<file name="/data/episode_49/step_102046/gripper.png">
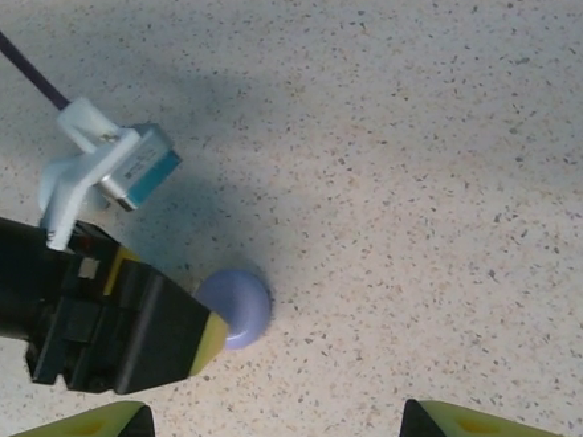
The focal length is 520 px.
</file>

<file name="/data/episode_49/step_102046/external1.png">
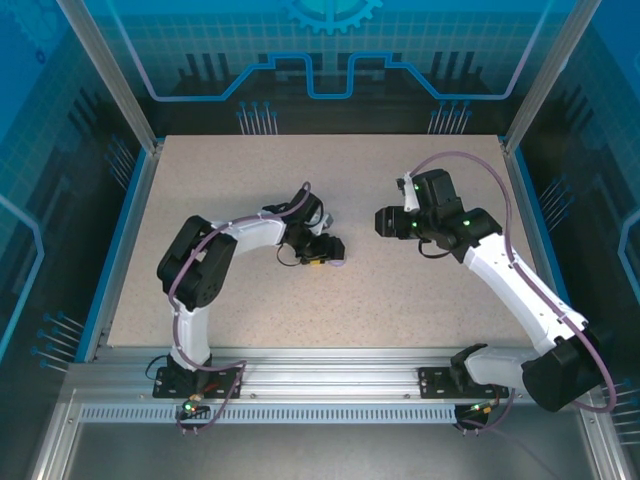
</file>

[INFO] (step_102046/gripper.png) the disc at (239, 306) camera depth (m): 0.307
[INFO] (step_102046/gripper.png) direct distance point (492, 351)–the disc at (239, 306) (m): 0.142
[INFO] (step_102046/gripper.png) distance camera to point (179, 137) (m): 0.376
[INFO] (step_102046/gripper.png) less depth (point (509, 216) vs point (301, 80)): point (509, 216)
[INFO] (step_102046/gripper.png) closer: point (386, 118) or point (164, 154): point (164, 154)
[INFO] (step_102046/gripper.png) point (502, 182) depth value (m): 0.299
